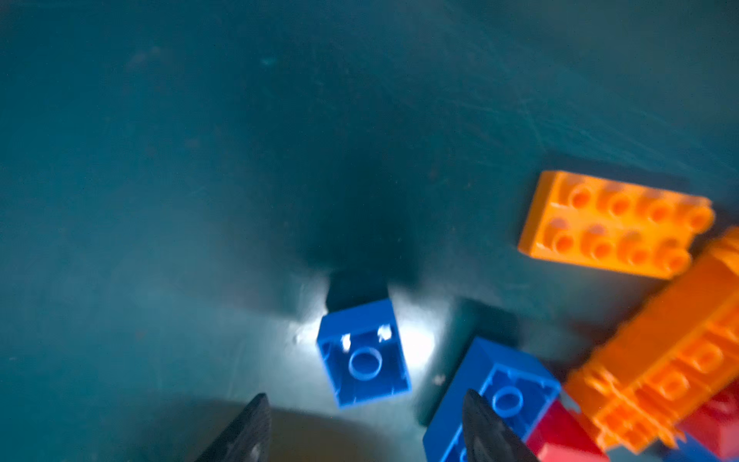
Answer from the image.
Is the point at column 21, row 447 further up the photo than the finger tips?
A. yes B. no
B
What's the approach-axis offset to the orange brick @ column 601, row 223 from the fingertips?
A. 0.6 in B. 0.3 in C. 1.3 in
C
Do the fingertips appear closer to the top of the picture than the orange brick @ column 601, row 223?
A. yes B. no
B
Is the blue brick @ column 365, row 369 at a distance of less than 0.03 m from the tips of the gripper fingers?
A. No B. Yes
B
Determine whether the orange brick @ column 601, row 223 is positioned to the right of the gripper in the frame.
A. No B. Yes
B
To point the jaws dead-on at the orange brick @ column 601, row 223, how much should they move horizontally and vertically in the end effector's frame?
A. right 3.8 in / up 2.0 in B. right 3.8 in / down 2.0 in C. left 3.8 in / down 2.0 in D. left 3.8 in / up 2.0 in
A
